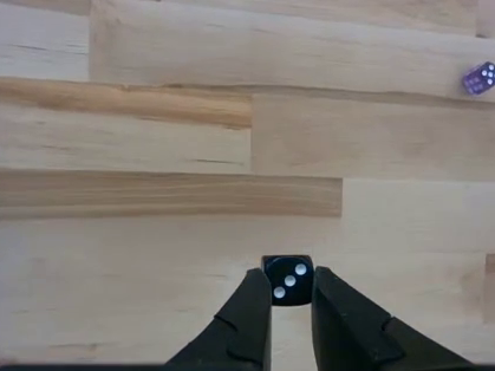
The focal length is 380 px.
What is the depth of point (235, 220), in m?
0.206
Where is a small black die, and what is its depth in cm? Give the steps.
Pixel: (290, 269)
Edge pixels: (288, 255), (288, 305)
Span in the image = 305 − 255 = 50 px
Physical span ≈ 1.4 cm
Distance from the camera = focal length × physical span ÷ span in the image = 380 × 1.4 ÷ 50 = 10.6 cm
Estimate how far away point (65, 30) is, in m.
0.188
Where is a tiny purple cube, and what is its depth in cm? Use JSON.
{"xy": [481, 78], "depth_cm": 21.8}
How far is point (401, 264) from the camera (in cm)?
22.5
